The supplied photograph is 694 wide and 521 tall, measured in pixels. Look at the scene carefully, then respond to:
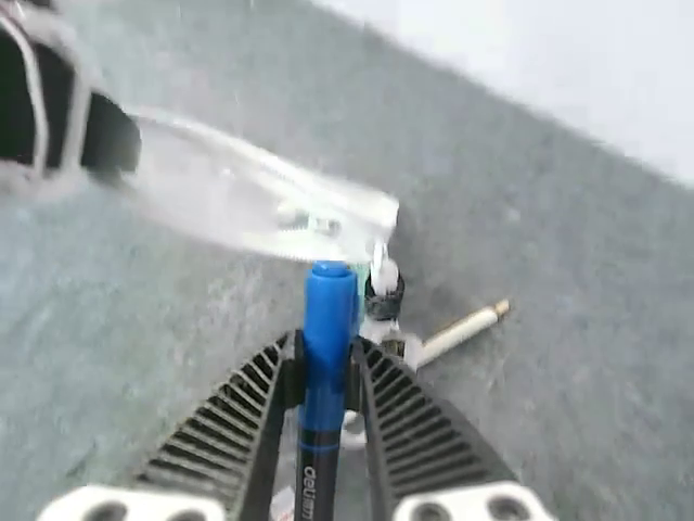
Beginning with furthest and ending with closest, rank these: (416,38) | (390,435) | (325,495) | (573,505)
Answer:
1. (416,38)
2. (573,505)
3. (325,495)
4. (390,435)

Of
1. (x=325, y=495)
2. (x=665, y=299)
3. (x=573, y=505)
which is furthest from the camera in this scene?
(x=665, y=299)

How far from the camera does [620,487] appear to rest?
0.870 ft

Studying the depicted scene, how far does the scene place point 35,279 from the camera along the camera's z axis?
33.8cm

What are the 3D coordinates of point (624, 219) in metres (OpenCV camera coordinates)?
(0.197, -0.030, 0.362)

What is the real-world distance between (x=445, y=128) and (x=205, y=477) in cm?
38.4

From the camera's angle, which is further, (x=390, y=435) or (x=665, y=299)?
(x=665, y=299)

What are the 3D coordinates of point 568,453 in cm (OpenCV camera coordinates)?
(11.9, 10.8, 27.5)

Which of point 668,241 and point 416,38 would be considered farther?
point 416,38

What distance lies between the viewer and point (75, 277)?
1.115ft

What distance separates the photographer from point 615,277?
336mm

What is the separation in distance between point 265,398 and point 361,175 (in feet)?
1.003

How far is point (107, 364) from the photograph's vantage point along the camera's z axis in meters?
0.310

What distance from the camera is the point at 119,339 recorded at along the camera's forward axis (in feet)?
1.046

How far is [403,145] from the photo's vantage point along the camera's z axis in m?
0.410

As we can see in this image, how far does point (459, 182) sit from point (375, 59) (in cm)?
17.6

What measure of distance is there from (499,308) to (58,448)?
0.281 m

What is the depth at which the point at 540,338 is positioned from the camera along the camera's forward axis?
313mm

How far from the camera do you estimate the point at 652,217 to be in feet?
1.187

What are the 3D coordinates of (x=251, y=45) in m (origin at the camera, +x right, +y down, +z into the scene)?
(-0.106, -0.217, 0.494)

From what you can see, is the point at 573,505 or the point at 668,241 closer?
the point at 573,505

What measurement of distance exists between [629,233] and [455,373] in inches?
6.74

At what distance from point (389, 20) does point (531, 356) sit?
35.1 centimetres
